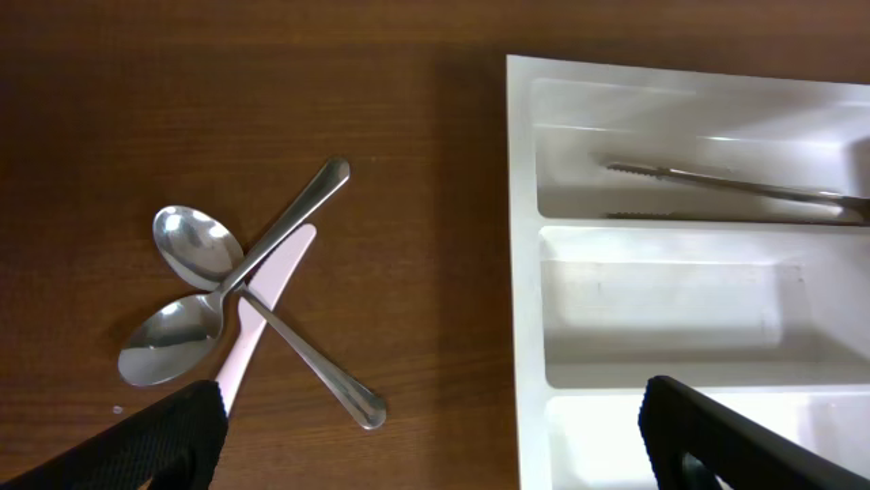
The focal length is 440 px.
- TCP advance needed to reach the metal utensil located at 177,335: 0.146 meters
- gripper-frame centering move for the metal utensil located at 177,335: Left by 0.159 meters, then down by 0.095 meters
